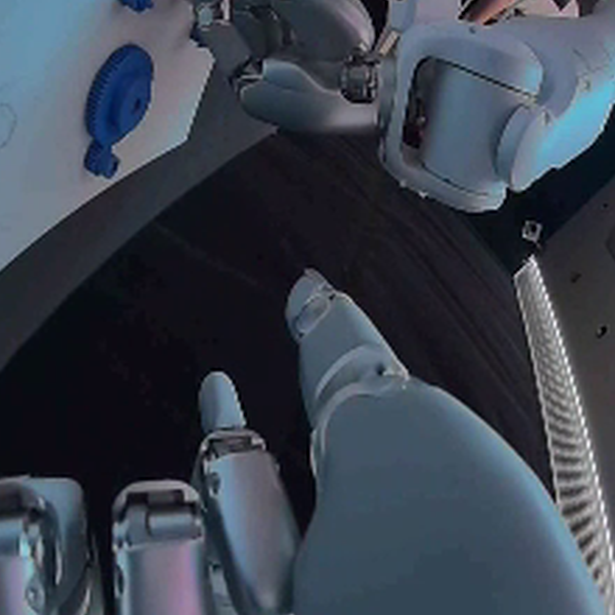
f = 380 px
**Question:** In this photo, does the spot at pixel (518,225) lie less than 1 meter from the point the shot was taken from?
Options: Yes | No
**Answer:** No

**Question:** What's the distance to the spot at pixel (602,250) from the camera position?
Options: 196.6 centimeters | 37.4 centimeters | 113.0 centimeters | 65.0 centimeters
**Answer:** 196.6 centimeters

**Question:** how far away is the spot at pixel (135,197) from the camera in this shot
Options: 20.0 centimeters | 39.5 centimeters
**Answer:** 39.5 centimeters

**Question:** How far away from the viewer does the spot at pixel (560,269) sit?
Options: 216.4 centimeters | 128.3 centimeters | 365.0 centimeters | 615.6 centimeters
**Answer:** 216.4 centimeters

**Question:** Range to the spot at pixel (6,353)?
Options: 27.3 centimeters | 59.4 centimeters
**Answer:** 27.3 centimeters

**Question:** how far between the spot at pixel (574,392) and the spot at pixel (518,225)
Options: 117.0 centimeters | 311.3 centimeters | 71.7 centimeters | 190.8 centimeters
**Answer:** 117.0 centimeters

